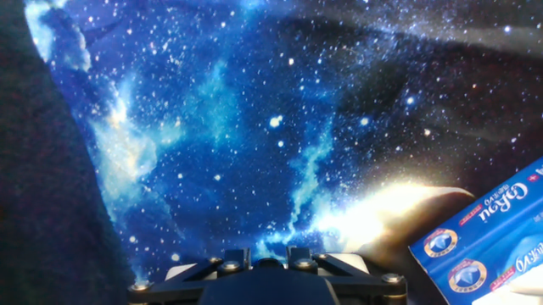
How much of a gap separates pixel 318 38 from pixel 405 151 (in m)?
0.11

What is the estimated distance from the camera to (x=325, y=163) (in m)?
0.31

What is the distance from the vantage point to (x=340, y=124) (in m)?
0.30

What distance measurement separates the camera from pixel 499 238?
0.30 meters

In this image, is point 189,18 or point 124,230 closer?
point 189,18

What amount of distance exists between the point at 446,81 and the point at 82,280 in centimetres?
32.2

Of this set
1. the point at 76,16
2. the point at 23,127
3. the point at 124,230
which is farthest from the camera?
the point at 124,230

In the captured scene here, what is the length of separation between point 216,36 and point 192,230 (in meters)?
0.15

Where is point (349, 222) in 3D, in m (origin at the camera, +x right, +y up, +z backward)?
(0.061, -0.063, -0.328)

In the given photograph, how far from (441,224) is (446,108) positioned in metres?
0.10

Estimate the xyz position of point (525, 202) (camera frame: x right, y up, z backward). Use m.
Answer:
(0.182, -0.042, -0.298)

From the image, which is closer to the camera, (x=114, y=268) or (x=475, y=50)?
(x=475, y=50)

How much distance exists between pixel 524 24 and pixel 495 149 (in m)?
0.09

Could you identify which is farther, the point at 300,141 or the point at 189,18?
the point at 300,141

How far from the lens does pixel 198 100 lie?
29.2 centimetres

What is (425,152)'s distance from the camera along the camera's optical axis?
310 mm

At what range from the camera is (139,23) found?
27.3cm

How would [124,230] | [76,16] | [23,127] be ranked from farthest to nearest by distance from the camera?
1. [124,230]
2. [23,127]
3. [76,16]

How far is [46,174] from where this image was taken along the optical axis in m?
0.30

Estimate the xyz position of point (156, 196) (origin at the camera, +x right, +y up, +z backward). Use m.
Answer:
(-0.089, -0.040, -0.312)

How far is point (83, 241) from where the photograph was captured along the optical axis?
32.2cm

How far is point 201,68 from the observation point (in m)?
0.28

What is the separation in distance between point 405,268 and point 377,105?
0.14 m
